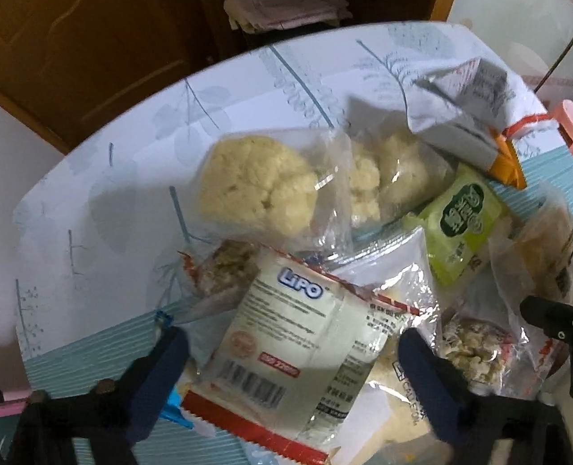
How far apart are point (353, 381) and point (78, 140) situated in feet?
4.693

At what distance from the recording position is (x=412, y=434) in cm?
10.8

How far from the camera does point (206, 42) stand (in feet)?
2.814

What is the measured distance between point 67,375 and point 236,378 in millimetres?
205

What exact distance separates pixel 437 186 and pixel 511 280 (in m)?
0.077

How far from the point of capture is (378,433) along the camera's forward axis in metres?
0.107

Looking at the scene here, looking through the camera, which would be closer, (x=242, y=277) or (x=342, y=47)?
(x=242, y=277)

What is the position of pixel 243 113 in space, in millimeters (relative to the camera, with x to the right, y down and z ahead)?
(-35, -98, 209)

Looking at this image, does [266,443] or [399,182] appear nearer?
[266,443]

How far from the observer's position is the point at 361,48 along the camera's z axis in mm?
222

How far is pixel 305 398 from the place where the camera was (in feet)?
0.296

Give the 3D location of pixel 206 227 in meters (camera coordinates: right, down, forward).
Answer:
(-0.055, -0.004, 0.185)

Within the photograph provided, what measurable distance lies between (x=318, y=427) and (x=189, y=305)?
4.59 inches

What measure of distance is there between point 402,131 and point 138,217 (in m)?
0.198

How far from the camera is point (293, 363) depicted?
0.306 feet

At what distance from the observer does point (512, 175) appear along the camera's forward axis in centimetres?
15.7

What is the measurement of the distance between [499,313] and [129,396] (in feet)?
0.659

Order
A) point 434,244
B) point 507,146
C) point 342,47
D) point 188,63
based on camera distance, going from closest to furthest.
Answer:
point 434,244 < point 507,146 < point 342,47 < point 188,63

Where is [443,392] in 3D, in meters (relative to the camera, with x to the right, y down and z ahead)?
(0.047, 0.046, 0.061)

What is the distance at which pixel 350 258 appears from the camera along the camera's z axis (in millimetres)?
130

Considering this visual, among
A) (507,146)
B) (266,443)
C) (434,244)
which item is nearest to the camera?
(266,443)

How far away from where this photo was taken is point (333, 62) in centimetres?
21.8
